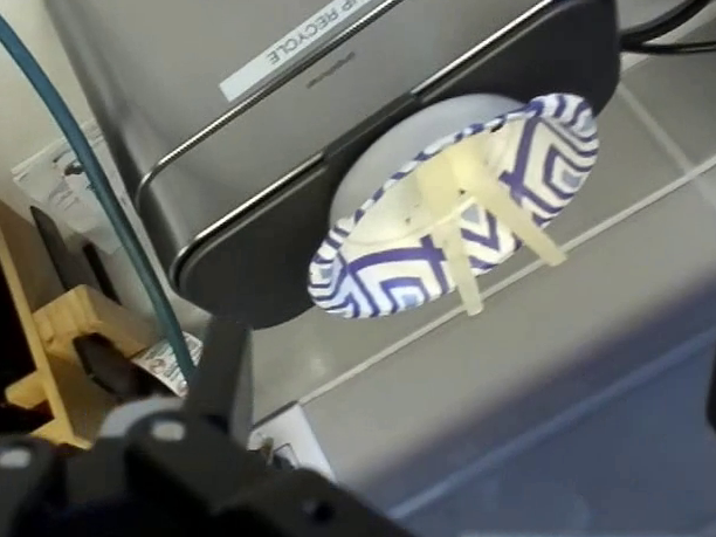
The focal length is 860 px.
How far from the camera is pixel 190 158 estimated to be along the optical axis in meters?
0.40

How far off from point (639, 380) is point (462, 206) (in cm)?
25.1

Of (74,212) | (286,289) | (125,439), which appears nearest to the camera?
(125,439)

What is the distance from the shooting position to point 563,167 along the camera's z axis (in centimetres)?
42.3

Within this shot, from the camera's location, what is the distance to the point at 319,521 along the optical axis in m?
0.09

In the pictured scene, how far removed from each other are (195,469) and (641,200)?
0.58 m

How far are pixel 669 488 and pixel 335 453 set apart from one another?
0.23 meters

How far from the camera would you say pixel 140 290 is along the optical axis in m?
0.64

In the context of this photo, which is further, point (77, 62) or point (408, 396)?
point (408, 396)

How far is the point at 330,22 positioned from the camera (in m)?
0.39

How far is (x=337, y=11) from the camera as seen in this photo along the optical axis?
0.39 metres

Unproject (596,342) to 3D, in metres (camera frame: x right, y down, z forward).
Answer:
(0.164, 0.051, 0.605)

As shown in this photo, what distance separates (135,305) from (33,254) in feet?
0.28

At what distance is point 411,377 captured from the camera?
2.064ft

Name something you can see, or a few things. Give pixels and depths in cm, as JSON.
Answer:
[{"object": "plate", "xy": [400, 282], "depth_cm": 42.6}, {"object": "wooden organizer", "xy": [77, 350], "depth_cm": 54.6}]

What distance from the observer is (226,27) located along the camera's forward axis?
0.41 metres

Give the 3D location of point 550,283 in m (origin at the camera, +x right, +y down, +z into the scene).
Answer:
(0.138, 0.011, 0.627)

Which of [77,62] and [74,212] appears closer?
[77,62]
